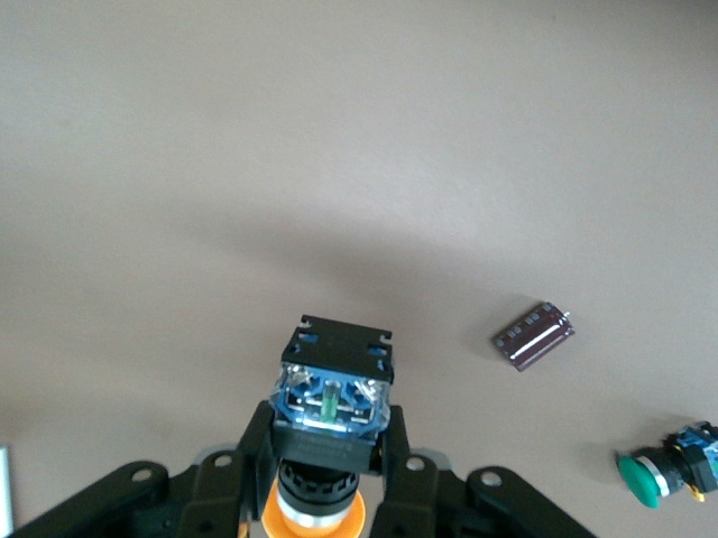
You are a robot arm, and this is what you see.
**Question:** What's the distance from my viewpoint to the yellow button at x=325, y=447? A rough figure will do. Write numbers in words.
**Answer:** fourteen centimetres

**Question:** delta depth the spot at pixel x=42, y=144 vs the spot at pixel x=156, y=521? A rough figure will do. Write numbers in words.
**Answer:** twenty-five centimetres

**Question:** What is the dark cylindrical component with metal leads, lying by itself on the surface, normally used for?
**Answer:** Storing electrical charge

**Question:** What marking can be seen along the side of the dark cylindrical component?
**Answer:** It has a stripe with a row of pale rectangular marks.

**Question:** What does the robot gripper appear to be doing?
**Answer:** Holding a push-button switch

